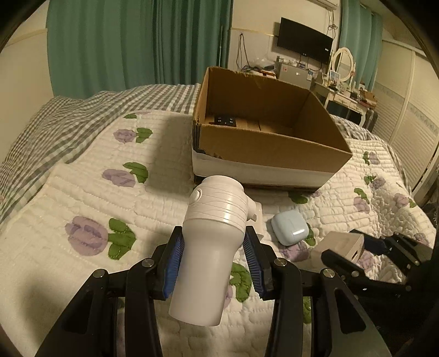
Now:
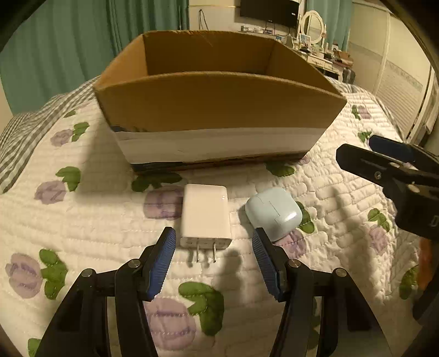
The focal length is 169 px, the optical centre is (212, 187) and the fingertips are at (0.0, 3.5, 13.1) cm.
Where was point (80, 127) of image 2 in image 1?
[143, 132]
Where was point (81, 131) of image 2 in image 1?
[144, 136]
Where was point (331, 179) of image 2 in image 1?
[333, 211]
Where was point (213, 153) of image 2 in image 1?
[257, 180]
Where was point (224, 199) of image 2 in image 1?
[260, 212]
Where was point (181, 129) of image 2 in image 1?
[242, 162]
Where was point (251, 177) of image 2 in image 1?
[277, 200]
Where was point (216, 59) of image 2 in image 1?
[262, 100]
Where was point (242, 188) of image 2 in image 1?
[270, 207]
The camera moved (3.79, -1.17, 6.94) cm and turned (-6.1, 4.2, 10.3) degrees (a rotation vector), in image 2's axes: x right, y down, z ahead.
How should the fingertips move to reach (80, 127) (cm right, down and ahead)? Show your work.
Match in image 1: (143, 132)
Lens distortion: too large to triangulate
Depth by eye ≈ 18.8 cm
Right of the camera ≈ -20.3 cm
Down from the camera ≈ -9.3 cm
Offset = (right, down, depth) - fingertips = (-20.3, -9.3, 18.8) - (0.0, 3.5, 13.1) = (-20.3, -12.8, 5.7) cm
If I closed now, would that point be between the fingertips? no
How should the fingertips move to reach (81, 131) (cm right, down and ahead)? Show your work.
Match in image 1: (144, 136)
Lens distortion: too large to triangulate
Depth by eye ≈ 18.3 cm
Right of the camera ≈ -19.5 cm
Down from the camera ≈ -8.3 cm
Offset = (right, down, depth) - fingertips = (-19.5, -8.3, 18.3) - (0.0, 3.5, 13.1) = (-19.5, -11.8, 5.2) cm
If I closed now, would that point be between the fingertips? no
